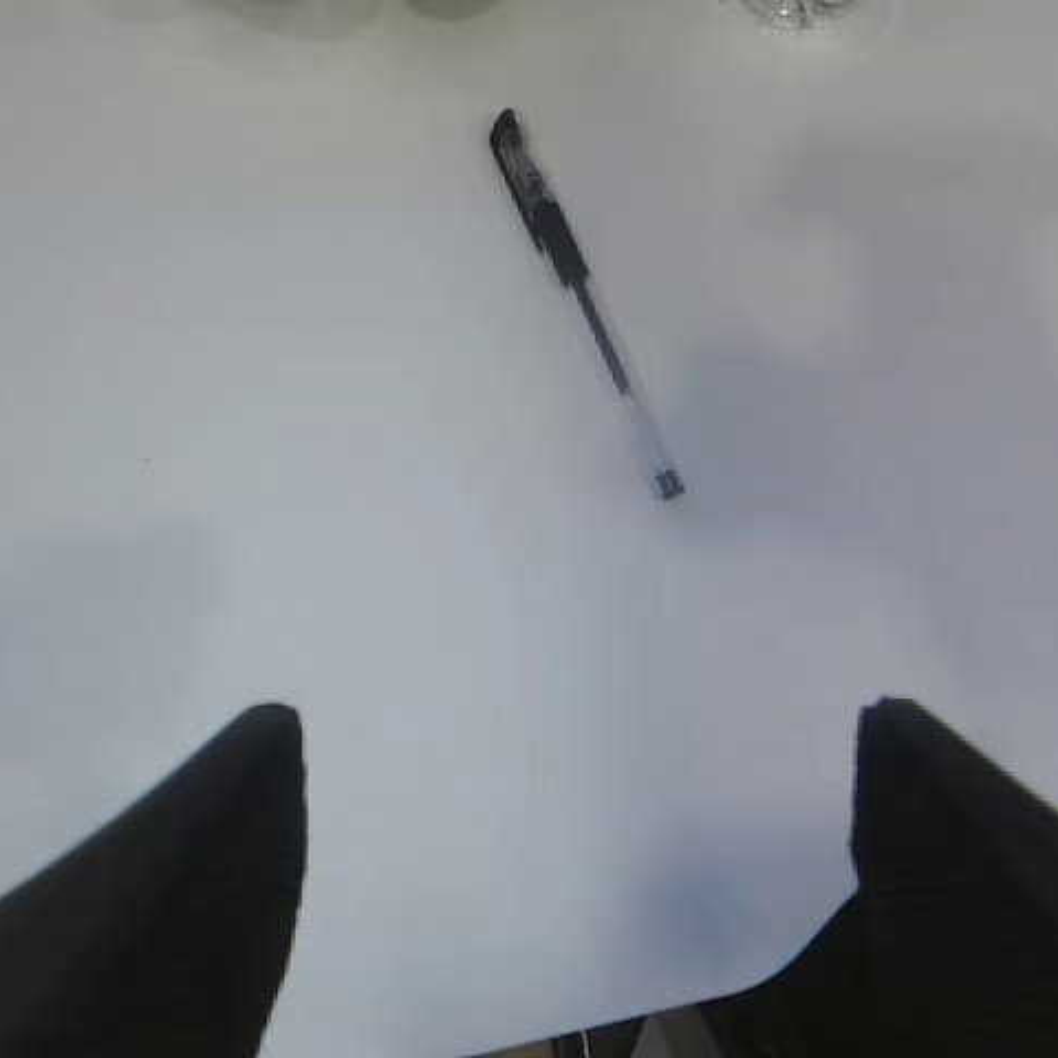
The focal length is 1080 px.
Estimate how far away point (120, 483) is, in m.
0.360
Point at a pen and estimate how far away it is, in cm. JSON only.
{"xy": [538, 203], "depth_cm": 38.1}
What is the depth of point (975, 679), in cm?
36.2
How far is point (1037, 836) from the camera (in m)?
0.088
